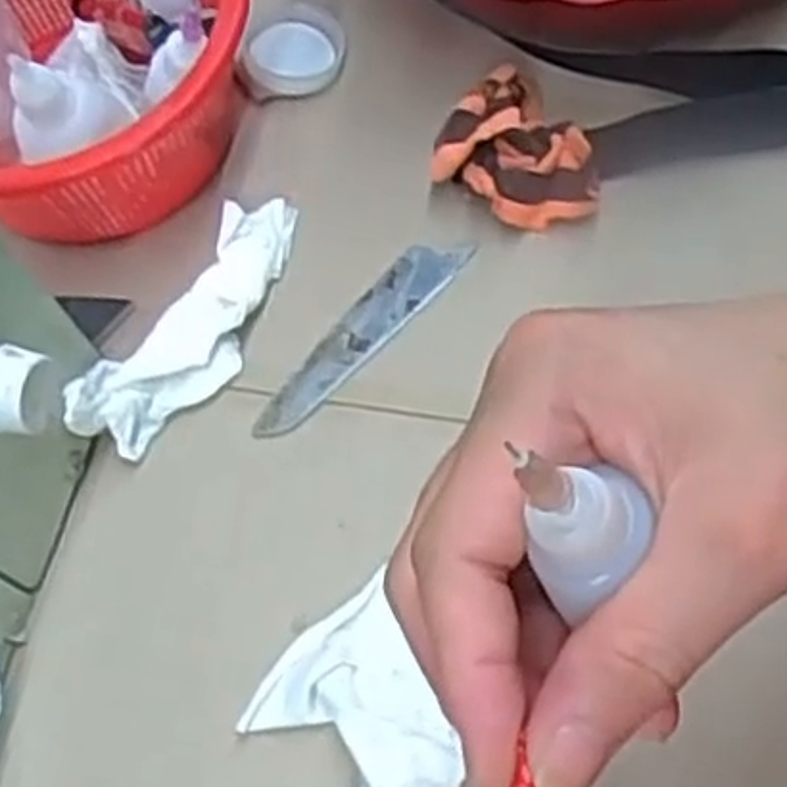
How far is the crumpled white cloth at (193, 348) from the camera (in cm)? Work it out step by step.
Endpoints: (288, 203), (86, 438)
Real span ≈ 11.3 cm
Span in pixels = √((288 - 86)² + (438 - 203)²) = 310 px
Focal length ≈ 1230 px
Depth = focal length × real span / span in pixels = 1230 × 11.3 / 310 = 44.8 cm
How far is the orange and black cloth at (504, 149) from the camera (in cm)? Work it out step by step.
Endpoints: (459, 100), (586, 219)
Real span ≈ 6.7 cm
Span in pixels = √((586 - 459)² + (219 - 100)²) = 174 px
Depth = focal length × real span / span in pixels = 1230 × 6.7 / 174 = 47.4 cm
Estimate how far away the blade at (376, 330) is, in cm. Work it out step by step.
Endpoints: (258, 438), (448, 250)
Real span ≈ 9.9 cm
Span in pixels = √((448 - 258)² + (438 - 250)²) = 267 px
Depth = focal length × real span / span in pixels = 1230 × 9.9 / 267 = 45.6 cm
